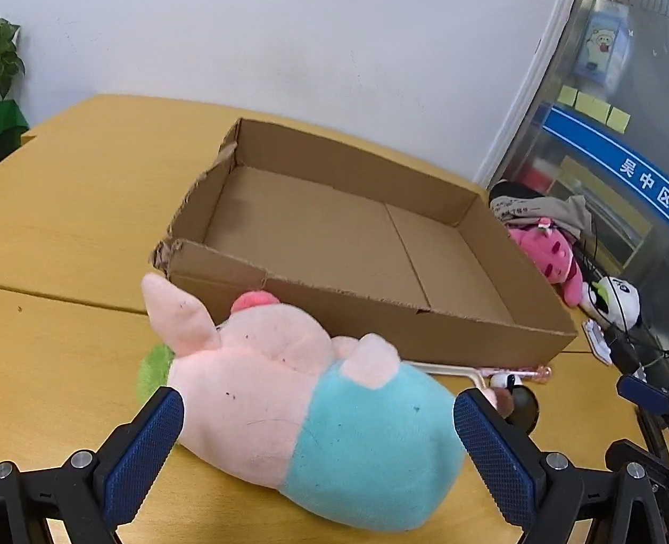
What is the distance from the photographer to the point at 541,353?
316 mm

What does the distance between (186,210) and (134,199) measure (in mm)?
177

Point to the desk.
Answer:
(31, 380)

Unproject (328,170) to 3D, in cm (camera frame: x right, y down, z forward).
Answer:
(-0.9, -16.2, 50.4)

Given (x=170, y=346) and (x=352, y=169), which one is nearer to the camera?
(x=170, y=346)

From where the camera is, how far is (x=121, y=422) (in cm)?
16.1

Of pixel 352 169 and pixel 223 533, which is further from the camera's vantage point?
pixel 352 169

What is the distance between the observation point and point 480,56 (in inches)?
32.21

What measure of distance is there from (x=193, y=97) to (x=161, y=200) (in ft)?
2.073

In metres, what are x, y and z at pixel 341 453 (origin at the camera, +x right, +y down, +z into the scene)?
(0.004, 0.076, 0.122)

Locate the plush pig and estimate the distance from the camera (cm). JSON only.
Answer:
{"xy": [303, 417], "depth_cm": 12.8}

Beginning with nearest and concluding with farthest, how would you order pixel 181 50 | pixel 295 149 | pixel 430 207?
pixel 295 149
pixel 430 207
pixel 181 50

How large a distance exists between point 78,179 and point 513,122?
1270 millimetres

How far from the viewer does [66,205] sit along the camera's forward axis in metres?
0.290

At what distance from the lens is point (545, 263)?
1.862 ft

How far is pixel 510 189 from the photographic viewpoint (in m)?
0.900

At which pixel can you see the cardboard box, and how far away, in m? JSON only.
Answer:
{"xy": [377, 311], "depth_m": 0.214}

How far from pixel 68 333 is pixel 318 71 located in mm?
898

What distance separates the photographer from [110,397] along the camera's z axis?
170 millimetres

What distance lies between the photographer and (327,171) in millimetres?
504
